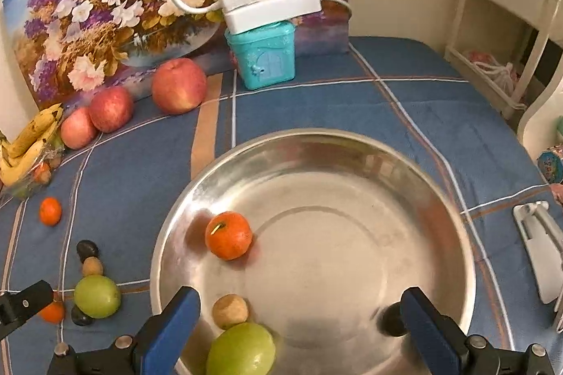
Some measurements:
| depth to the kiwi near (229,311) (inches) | 6.0 |
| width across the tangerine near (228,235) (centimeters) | 3.5 |
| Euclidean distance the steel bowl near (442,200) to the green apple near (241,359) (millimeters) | 176 |
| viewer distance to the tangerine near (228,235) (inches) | 6.7 |
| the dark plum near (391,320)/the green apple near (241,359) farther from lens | dark plum |
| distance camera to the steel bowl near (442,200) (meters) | 0.167 |
